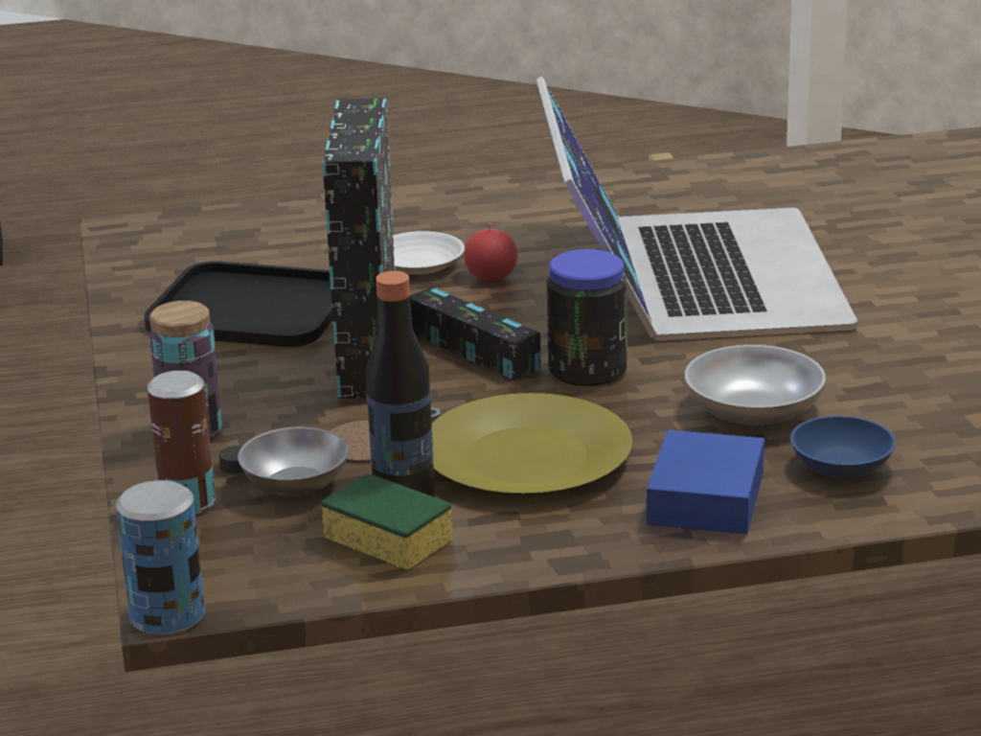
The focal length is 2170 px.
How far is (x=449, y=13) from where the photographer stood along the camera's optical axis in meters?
5.85

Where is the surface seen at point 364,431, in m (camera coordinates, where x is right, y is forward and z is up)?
(-0.128, 2.213, -0.065)

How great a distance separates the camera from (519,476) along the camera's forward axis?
2.12 meters

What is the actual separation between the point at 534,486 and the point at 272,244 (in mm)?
712

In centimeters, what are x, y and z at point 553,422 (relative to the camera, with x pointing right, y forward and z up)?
(6.4, 221.4, -5.5)

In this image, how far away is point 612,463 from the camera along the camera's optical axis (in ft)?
6.93

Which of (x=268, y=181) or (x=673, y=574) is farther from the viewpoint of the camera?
(x=268, y=181)

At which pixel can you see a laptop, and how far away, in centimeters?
(708,261), 255.5 centimeters

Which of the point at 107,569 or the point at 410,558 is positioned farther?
the point at 107,569

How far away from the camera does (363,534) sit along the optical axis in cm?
199.3

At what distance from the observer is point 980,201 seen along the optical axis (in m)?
2.73

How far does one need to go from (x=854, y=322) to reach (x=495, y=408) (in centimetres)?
44.1

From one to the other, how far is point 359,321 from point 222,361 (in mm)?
208

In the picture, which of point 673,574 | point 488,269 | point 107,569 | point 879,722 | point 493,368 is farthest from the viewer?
point 107,569

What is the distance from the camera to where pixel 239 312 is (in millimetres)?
2486

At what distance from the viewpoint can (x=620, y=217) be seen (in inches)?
105.83

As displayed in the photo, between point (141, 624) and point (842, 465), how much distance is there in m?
0.68

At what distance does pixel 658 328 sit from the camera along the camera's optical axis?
7.861 ft

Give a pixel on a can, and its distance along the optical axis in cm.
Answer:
(182, 434), 203.2 cm
